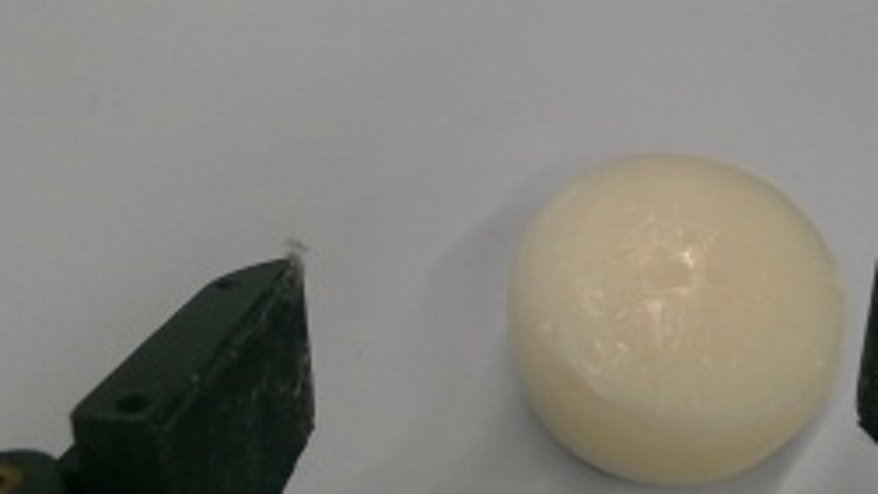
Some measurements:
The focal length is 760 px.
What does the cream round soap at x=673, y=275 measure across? I'd put it at 6.2 centimeters.
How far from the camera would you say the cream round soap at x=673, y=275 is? Around 14.4 centimeters.
